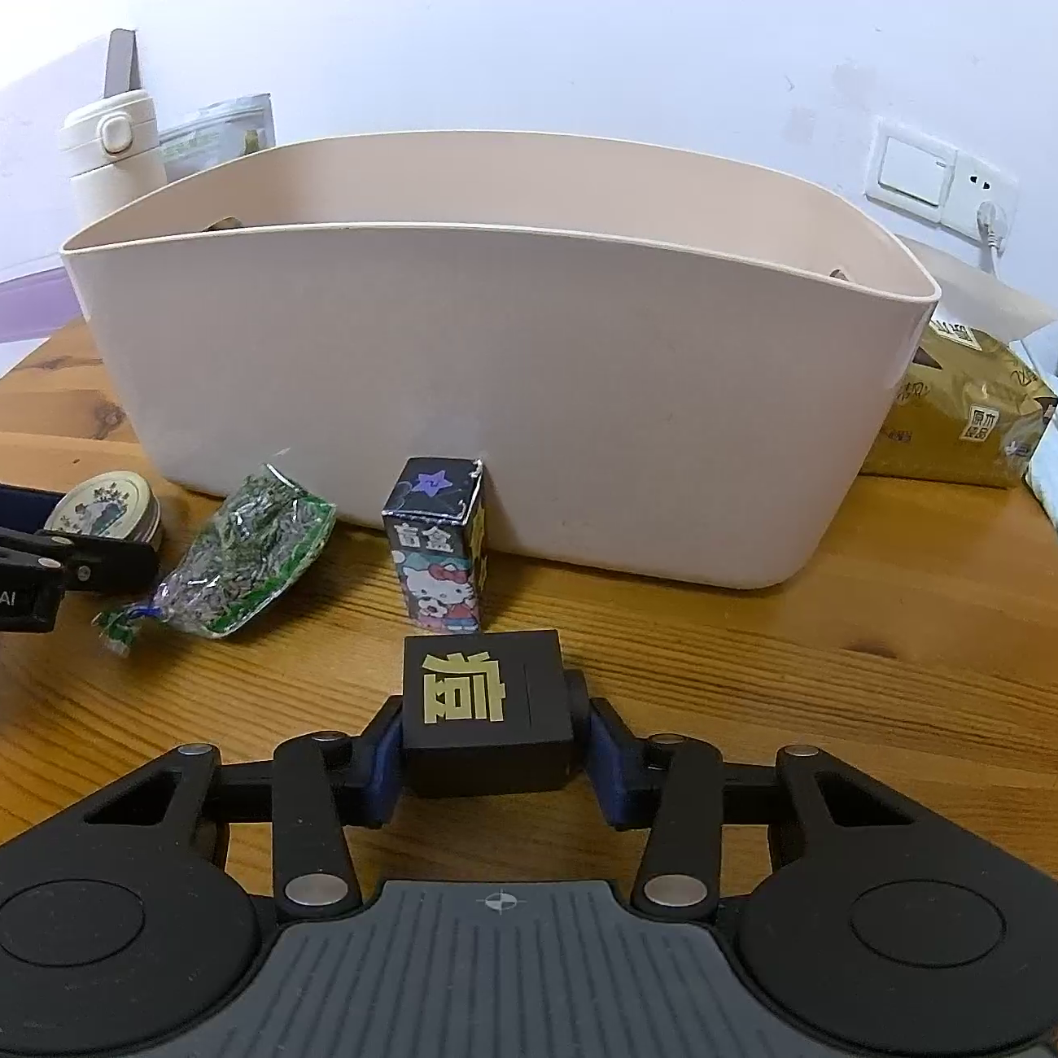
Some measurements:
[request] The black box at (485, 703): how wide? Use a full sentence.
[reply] To grasp the black box at (485, 703), the gripper must open about 3.6 cm.
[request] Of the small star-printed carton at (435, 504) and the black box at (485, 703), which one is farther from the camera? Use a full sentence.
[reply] In terms of distance to the camera, between the black box at (485, 703) and the small star-printed carton at (435, 504) the larger belongs to the small star-printed carton.
